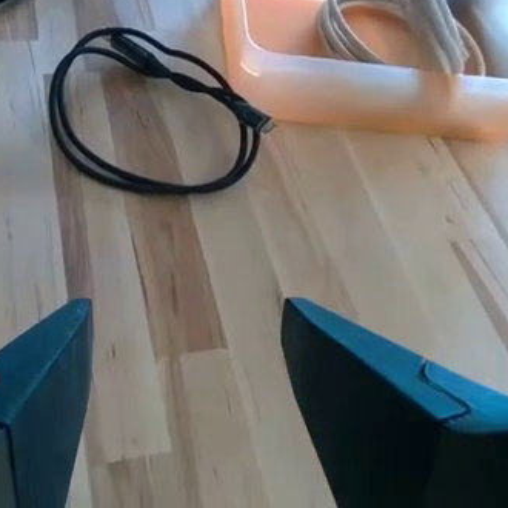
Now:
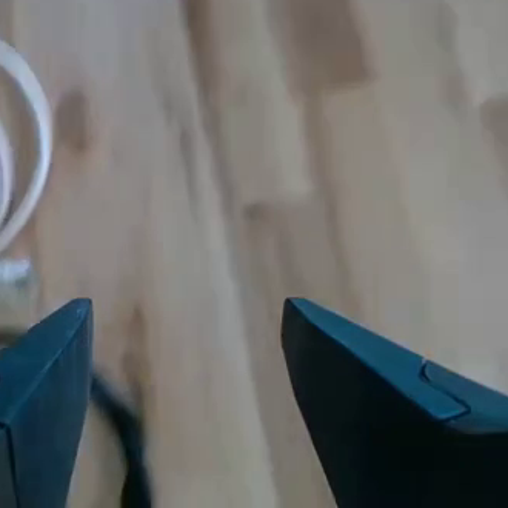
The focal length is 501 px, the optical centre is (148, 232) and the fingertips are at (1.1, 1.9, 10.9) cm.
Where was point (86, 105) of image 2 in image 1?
out of view
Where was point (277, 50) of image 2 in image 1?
[145, 312]
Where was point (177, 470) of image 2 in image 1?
out of view
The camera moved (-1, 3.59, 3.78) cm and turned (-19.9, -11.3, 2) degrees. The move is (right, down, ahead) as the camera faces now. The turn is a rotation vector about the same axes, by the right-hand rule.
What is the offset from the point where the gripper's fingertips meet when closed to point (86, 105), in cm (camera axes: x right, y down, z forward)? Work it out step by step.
In image 1: out of view, so can't triangulate
Estimated depth ≈ 25.1 cm
Right of the camera = (x − centre x) × depth ÷ focal length = (86 − 148) × 25.1 ÷ 501 = -3.1 cm
Down from the camera = (y − centre y) × depth ÷ focal length = (105 − 232) × 25.1 ÷ 501 = -6.4 cm
Offset = (right, down, depth) − fingertips = (-3.1, -6.4, 25.1) − (1.1, 1.9, 10.9) = (-4.2, -8.3, 14.2) cm
Between the fingers? no
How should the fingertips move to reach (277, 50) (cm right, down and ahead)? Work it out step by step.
In image 1: (145, 312)
Lens distortion: small
Corrected for the turn = (145, 312) rotated by (19.9, 11.3, -2) degrees = (246, 134)
Parallax in y = 134 − 50 = 84 px
Pixels from centre = 134 − 232 = -98 px
Depth = (focal length × move down − pixels from centre × move ahead) ÷ parallax = (501 × 3.59 − (-98) × 3.78) ÷ 84 = (1798.59 − (-370.44)) ÷ 84 = 2169.03 ÷ 84 = 25.8 cm
Right of the camera = (x − centre x) × depth ÷ focal length = (277 − 148) × 25.8 ÷ 501 = 6.6 cm
Down from the camera = (y − centre y) × depth ÷ focal length = (50 − 232) × 25.8 ÷ 501 = -9.4 cm
Offset = (right, down, depth) − fingertips = (6.6, -9.4, 25.8) − (1.1, 1.9, 10.9) = (5.5, -11.3, 14.9) cm
Between the fingers? no
